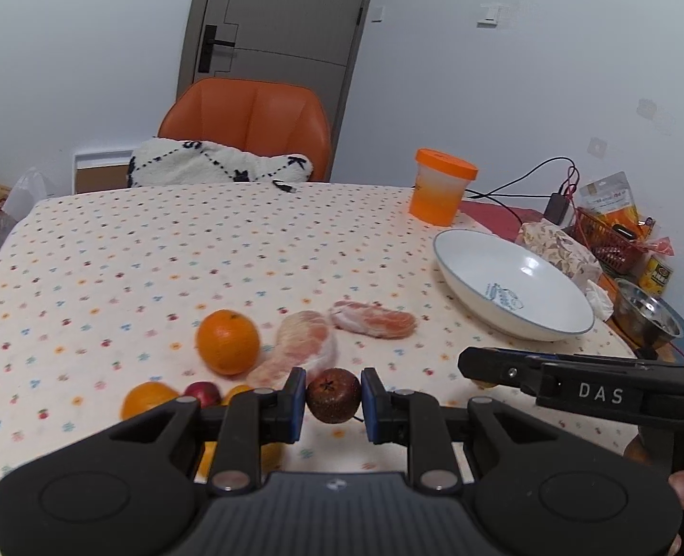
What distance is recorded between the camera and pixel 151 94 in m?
1.269

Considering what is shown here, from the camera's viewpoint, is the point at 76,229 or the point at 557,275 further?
the point at 557,275

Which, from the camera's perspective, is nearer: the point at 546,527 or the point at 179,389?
the point at 546,527

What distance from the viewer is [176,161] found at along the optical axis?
2.478 ft

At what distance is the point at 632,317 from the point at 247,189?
593mm

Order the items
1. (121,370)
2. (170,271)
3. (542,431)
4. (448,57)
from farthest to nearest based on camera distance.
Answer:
1. (448,57)
2. (170,271)
3. (121,370)
4. (542,431)

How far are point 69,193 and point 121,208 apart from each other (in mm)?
1366

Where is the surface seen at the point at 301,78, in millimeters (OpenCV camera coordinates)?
(-198, -1000, 1576)

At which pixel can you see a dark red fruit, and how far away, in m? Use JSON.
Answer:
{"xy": [332, 395], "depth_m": 0.130}

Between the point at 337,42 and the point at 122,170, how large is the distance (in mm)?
1217

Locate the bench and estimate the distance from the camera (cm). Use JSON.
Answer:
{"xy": [147, 258], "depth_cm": 30.1}

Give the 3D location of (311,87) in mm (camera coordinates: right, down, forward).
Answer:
(-152, -975, 1629)

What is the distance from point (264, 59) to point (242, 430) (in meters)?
1.761

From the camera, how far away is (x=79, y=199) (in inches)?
15.12

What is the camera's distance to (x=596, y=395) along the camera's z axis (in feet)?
0.348

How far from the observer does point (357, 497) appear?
0.177 ft

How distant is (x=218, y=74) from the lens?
1.372m

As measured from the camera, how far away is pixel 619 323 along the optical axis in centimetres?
40.1

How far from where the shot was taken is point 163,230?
13.97 inches
